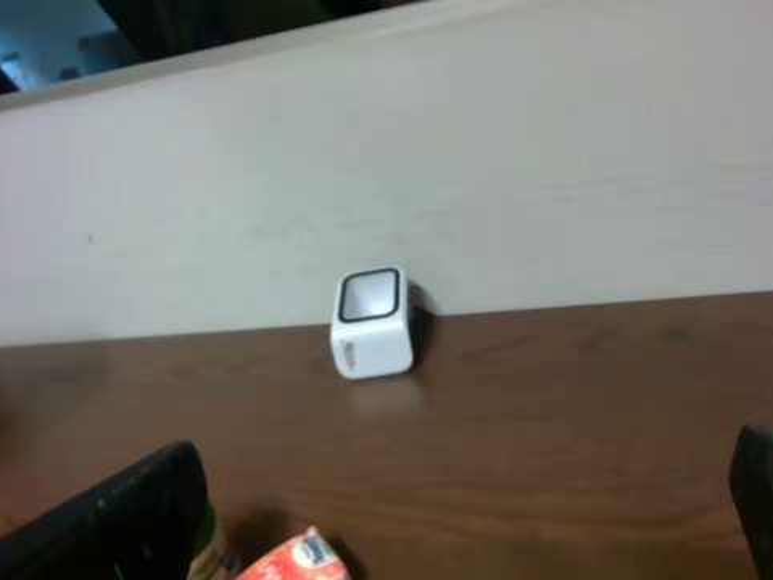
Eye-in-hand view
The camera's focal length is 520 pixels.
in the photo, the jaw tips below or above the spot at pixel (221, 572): above
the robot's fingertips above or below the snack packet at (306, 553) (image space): above
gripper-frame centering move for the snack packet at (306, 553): 10.3 cm to the left, 23.8 cm down
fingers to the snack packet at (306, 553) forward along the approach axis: 17.2 cm
